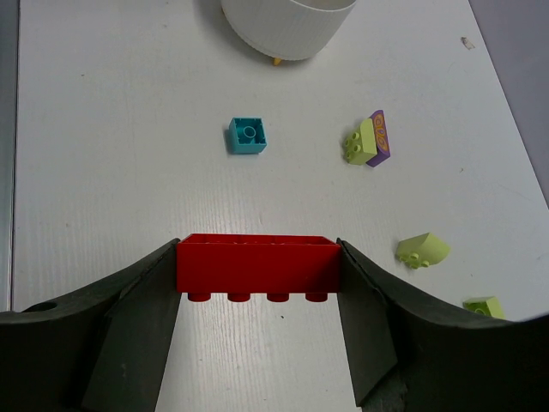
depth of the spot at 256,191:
35.3 cm.
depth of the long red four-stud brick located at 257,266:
13.0 cm.
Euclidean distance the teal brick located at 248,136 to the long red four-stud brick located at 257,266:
25.2 cm.
